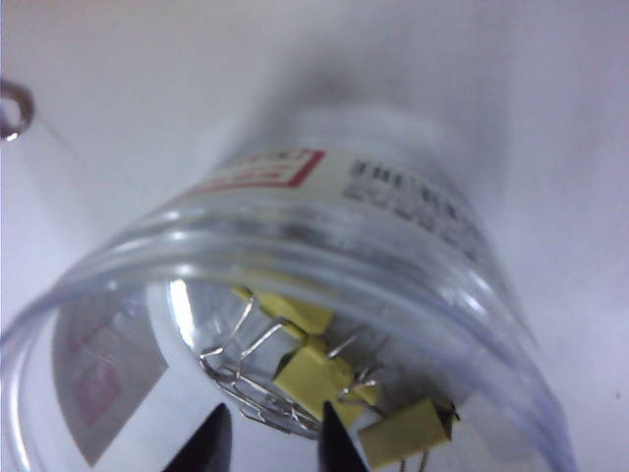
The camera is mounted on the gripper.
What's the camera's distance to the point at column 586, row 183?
Roughly 10.3 centimetres.
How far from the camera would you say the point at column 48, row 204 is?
Roughly 13.6 centimetres.
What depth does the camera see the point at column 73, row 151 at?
Roughly 12.7 centimetres.
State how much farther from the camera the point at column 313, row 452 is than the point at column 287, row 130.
Roughly 4.5 centimetres.
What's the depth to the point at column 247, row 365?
Roughly 14.4 centimetres.
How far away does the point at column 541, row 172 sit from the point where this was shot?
Roughly 10.4 centimetres.
